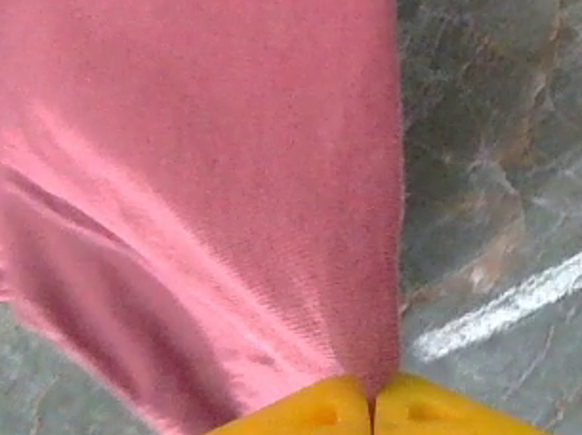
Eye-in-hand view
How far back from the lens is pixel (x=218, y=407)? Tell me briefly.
Seen from the camera, pixel (x=218, y=407) lies at a depth of 21.6 cm.
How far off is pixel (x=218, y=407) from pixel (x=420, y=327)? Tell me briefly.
The straight-line distance between pixel (x=420, y=327) and pixel (x=218, y=407) is 6.6 cm.
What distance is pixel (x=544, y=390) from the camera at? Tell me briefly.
The camera sees pixel (x=544, y=390) at a depth of 17.4 cm.
